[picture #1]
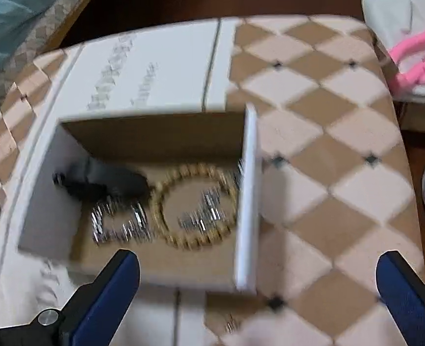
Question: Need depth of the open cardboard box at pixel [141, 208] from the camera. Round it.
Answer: 27 cm

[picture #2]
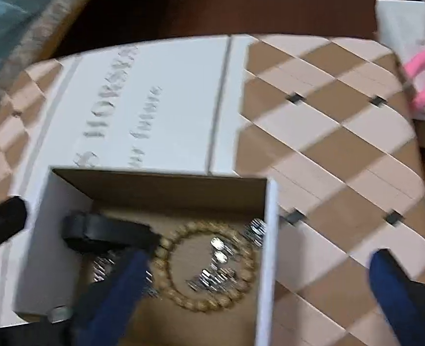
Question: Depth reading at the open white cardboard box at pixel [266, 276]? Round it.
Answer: 15 cm

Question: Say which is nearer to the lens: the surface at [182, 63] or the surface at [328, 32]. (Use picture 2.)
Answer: the surface at [182, 63]

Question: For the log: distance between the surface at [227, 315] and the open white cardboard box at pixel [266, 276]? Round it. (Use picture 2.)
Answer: 8 cm

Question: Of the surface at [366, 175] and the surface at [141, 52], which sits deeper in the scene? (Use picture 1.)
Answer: the surface at [141, 52]

